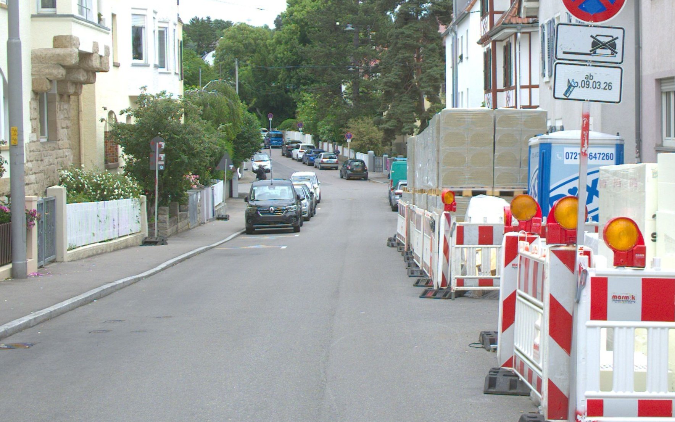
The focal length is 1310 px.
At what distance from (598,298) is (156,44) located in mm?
39072

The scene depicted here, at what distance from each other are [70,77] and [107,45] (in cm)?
289

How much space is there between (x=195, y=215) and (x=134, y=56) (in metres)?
5.68

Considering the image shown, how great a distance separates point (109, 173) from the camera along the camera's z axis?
39415mm

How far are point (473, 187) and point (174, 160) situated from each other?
16322 mm

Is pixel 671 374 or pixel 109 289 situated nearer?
pixel 671 374

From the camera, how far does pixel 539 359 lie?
9137mm

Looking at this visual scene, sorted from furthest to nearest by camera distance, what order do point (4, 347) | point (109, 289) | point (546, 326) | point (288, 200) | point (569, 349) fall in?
point (288, 200)
point (109, 289)
point (4, 347)
point (546, 326)
point (569, 349)

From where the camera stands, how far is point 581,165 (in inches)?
711

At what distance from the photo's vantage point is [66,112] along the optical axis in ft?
111

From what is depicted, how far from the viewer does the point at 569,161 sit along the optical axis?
59.2ft

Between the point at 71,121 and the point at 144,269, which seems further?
the point at 71,121

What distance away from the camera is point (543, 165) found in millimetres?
18467

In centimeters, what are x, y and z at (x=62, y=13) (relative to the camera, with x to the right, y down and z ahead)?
(-662, -472, 3148)

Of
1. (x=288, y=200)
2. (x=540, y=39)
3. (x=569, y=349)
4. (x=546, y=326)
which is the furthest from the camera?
(x=540, y=39)

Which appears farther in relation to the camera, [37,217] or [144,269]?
[144,269]

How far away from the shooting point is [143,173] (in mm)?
39195

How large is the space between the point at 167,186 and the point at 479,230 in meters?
18.9

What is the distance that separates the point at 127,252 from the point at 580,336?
934 inches

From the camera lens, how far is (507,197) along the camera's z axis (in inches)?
802

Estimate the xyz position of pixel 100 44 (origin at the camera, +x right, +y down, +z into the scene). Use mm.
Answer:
(-6011, -4213, 33265)

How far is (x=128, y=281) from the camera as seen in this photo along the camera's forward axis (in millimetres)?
21671

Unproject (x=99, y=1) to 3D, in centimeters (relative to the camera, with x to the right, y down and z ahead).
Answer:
(-615, -537, 3378)
